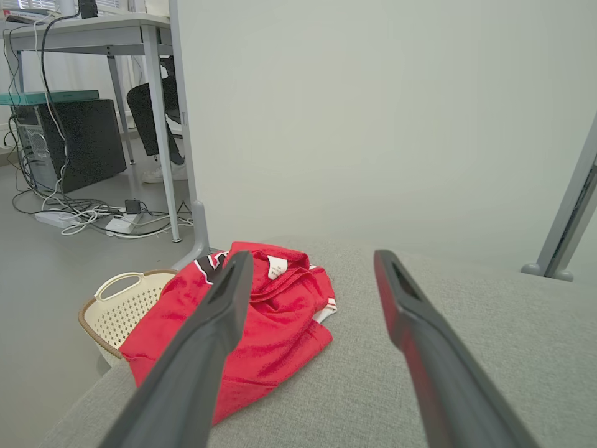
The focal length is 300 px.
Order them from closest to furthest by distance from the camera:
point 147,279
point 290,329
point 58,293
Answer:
1. point 290,329
2. point 147,279
3. point 58,293

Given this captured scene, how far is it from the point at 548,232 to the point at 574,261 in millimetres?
99

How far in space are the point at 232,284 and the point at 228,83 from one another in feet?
2.84

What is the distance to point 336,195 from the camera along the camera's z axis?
844 millimetres

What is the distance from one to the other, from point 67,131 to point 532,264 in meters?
2.22

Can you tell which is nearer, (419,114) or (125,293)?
(419,114)

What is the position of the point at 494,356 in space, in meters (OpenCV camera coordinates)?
(0.187, 0.126, 0.270)

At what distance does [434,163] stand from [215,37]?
2.088ft

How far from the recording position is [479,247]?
2.441 feet

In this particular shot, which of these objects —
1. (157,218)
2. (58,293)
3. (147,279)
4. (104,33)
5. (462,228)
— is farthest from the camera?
(157,218)

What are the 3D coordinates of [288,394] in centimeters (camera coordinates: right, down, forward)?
(-0.8, 14.1, 24.6)

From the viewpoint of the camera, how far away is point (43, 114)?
5.391ft

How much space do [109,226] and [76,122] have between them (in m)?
0.82

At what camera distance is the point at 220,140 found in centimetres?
92.0

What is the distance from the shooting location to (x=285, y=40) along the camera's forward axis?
0.74 meters

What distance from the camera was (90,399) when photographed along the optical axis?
249mm

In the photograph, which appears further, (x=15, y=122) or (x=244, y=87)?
(x=15, y=122)

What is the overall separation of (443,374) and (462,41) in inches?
29.46

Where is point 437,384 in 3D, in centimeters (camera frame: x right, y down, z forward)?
(2.9, 3.3, 6.0)

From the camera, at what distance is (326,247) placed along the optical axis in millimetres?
502

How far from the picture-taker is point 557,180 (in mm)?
625

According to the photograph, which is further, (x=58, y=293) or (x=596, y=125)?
(x=58, y=293)

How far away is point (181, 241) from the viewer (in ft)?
4.63
